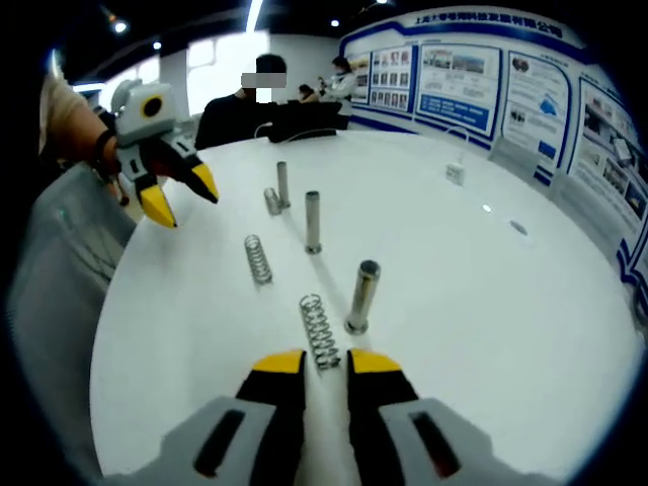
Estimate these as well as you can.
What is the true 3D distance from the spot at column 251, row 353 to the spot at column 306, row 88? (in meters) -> The spot at column 306, row 88 lies at a distance from the spot at column 251, row 353 of about 3.4 metres.
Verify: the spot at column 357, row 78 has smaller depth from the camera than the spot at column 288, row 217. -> No
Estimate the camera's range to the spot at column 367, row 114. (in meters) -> The z-distance from the camera to the spot at column 367, row 114 is 3.2 metres.
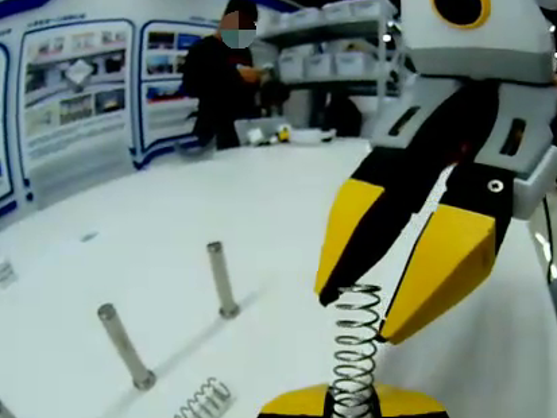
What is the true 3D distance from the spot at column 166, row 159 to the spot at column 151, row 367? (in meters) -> The spot at column 151, row 367 lies at a distance from the spot at column 166, row 159 of about 2.4 metres.
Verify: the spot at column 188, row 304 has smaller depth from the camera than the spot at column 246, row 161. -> Yes
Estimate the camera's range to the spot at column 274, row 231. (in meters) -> The z-distance from the camera to the spot at column 274, row 231 is 0.4 metres.
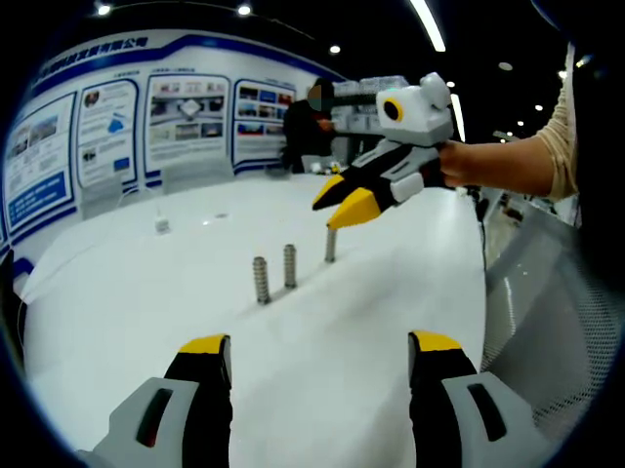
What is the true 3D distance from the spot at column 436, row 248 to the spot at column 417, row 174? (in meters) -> The spot at column 417, row 174 lies at a distance from the spot at column 436, row 248 of about 0.3 metres.
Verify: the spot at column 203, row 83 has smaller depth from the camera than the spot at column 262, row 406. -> No
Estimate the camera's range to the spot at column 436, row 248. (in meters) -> The z-distance from the camera to the spot at column 436, row 248 is 0.4 metres.
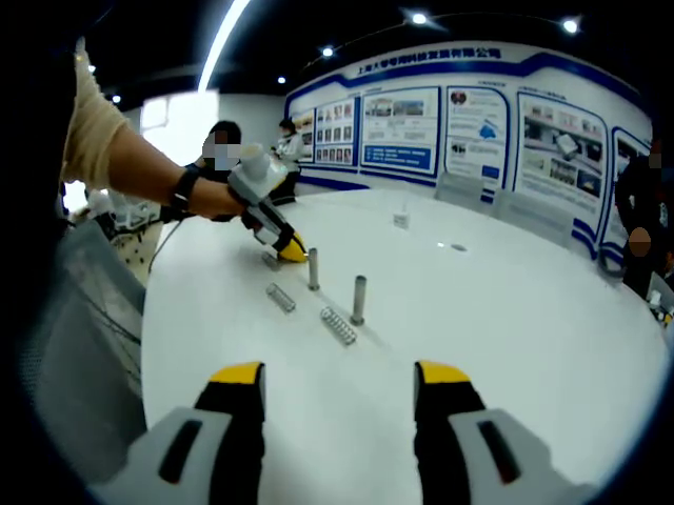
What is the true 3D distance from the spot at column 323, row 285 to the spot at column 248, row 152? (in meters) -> The spot at column 248, row 152 lies at a distance from the spot at column 323, row 285 of about 0.2 metres.
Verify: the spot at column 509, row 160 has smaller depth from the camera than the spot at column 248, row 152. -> No
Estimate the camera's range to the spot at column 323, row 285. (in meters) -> The z-distance from the camera to the spot at column 323, row 285 is 0.3 metres.
